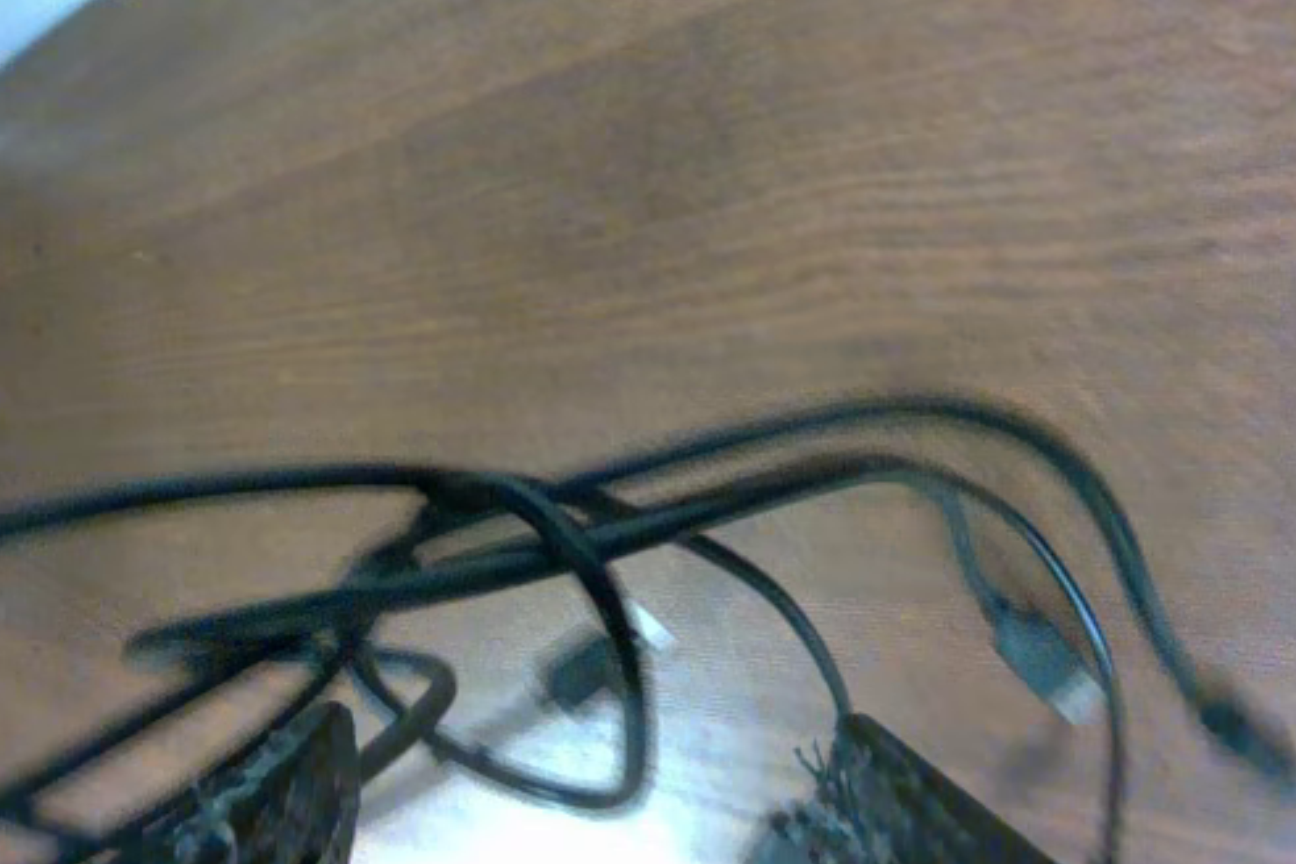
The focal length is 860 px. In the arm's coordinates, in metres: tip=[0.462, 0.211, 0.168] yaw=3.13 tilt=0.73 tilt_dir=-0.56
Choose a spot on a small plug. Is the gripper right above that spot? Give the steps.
Small plug: at (1031, 641)
Going straight down, the gripper lands at: (986, 531)
Gap right in the picture ≈ 0.012 m
Gap up in the picture ≈ -0.029 m
Picture right, in the arm's axes = (cos(yaw), sin(yaw)) = (cos(3.13), sin(3.13)) = (-1.000, 0.012)
Picture up, in the arm's axes = (-sin(yaw), cos(yaw)) = (-0.012, -1.000)
Move = gap right × picture right + gap up × picture up = 0.012 × (-1.000, 0.012) + (-0.029) × (-0.012, -1.000) = (-0.012, 0.029) m
Target = tip + move = (0.462, 0.211) + (-0.012, 0.029) = (0.450, 0.240) m
Length of the move = √((-0.012)² + 0.029²) = 0.031 m
Lined up (within 0.02 m)? 0.031 ≥ 0.02, so no
